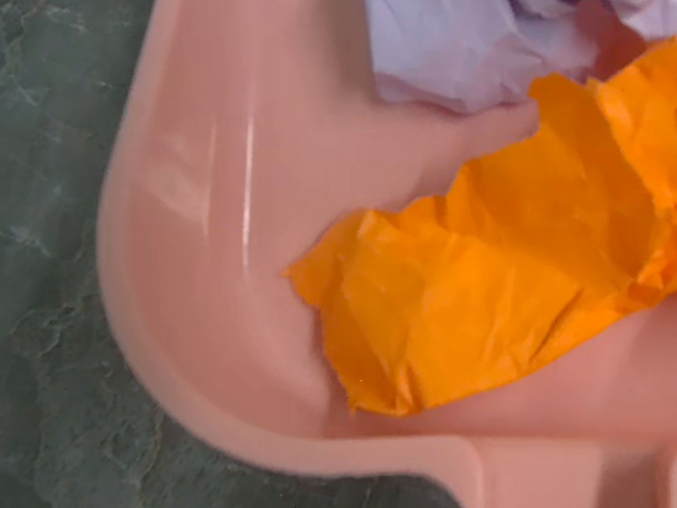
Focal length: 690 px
> The spot at pixel <491, 315> further away than the spot at pixel <568, 458>? Reply YES or NO.
YES
> How far from the spot at pixel <568, 458> is the spot at pixel <321, 502>? [meters] Roughly is fine.
Around 0.10 m
> I need to know which of the spot at pixel <321, 502> and the spot at pixel <538, 370> is farther from the camera.
The spot at pixel <321, 502>
